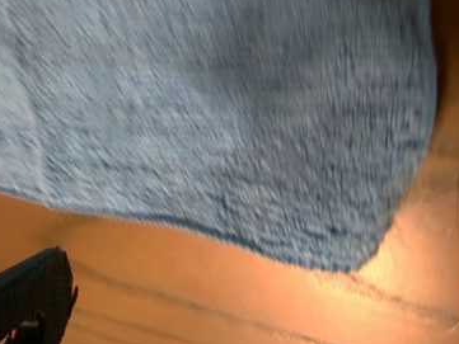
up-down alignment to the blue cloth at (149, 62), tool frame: Up 1.4 inches.
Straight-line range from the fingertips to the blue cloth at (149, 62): 3.2 inches.
